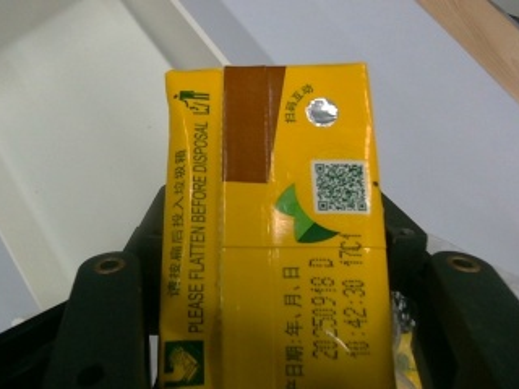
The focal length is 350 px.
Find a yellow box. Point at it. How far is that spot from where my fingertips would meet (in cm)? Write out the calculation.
Where the fingertips would meet: pixel (273, 221), depth ≈ 11.2 cm
Yellow box: pixel (276, 294), depth ≈ 7.2 cm
Ahead = object depth - fingertip depth = 7.2 - 11.2 = -4.0 cm
Right of the fingertips ≈ -0.3 cm
Down from the fingertips ≈ 1.2 cm
Total distance = sqrt(ahead^2 + right^2 + down^2) = sqrt((-4.0)^2 + (-0.3)^2 + 1.2^2) = 4.2 cm
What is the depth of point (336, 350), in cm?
6.9
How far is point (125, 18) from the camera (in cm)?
33.2
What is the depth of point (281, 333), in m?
0.070
